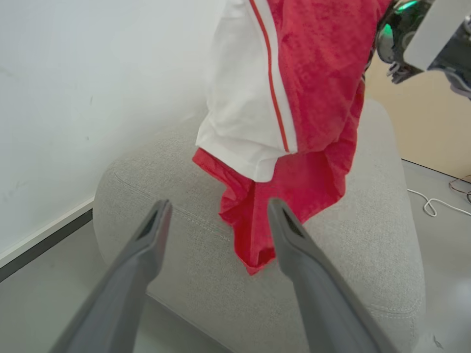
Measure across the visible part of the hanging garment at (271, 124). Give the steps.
Physical size ~ 15.6 cm
Opposite edges: (208, 109), (355, 145)
Size in pixels = sqrt((355 - 208)**2 + (145 - 109)**2) = 151 px
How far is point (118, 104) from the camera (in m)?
0.663
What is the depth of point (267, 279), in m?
0.318
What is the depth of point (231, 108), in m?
0.247
